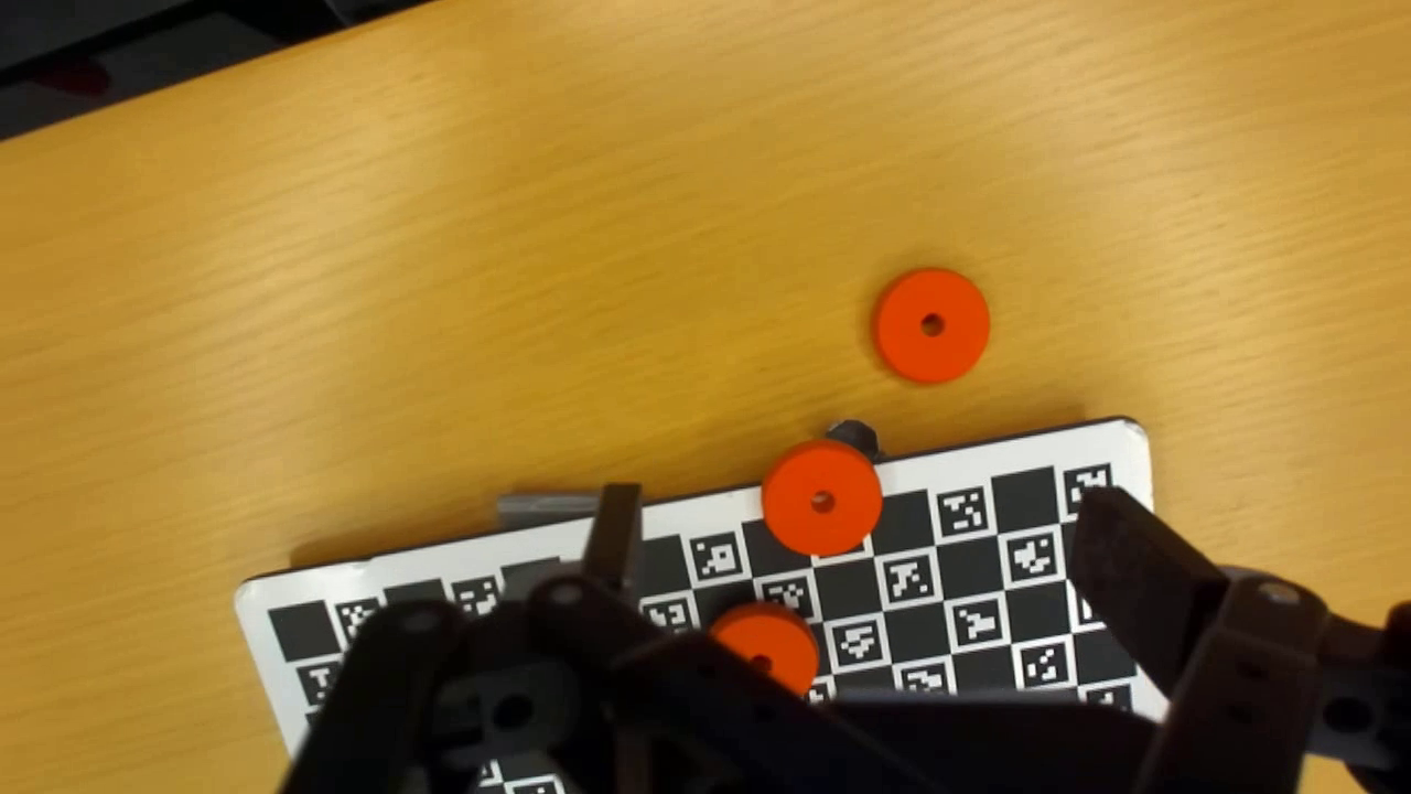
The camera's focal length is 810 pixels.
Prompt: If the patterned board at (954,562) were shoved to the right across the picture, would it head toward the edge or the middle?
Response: the edge

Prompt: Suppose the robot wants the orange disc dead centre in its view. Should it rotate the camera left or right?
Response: right

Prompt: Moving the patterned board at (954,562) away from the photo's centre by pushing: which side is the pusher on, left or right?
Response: left

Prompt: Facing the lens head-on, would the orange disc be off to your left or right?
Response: left

